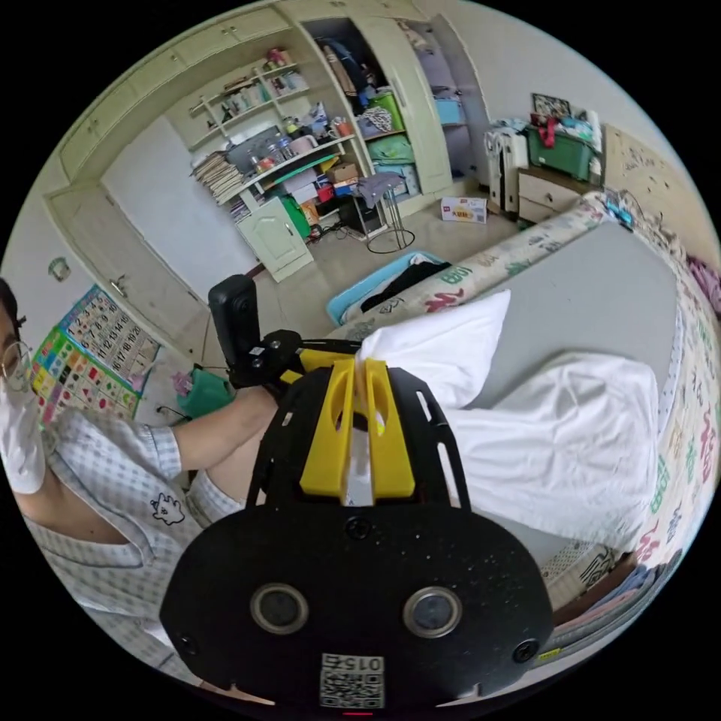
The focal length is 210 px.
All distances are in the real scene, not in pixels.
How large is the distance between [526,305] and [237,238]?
3.088 meters

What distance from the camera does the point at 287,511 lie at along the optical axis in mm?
47

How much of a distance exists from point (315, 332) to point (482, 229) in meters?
1.937

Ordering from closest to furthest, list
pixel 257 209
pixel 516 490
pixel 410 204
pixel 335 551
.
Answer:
pixel 335 551
pixel 516 490
pixel 257 209
pixel 410 204

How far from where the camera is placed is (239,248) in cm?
233.4

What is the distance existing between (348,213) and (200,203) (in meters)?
1.857

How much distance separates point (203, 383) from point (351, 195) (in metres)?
2.262

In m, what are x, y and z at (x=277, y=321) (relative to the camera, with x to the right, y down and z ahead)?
(-0.805, -0.411, 1.936)

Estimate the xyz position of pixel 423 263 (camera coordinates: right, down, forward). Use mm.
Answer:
(355, -568, 1081)

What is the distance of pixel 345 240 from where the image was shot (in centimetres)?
231.0

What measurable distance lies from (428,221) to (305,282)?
1551 mm

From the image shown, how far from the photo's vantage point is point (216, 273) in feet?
7.919

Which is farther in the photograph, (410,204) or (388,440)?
(410,204)

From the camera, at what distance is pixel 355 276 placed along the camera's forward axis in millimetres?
1860

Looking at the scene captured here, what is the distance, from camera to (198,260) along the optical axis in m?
2.136

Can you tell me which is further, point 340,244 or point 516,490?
point 340,244

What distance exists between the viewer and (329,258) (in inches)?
86.77

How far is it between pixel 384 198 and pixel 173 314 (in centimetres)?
294.9

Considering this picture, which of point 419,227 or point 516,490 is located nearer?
point 516,490

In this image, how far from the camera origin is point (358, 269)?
190.9 centimetres

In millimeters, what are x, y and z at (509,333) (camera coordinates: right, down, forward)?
(370, -77, 443)

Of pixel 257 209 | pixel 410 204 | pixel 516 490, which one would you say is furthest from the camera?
pixel 410 204

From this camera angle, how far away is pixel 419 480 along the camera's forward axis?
0.060 metres
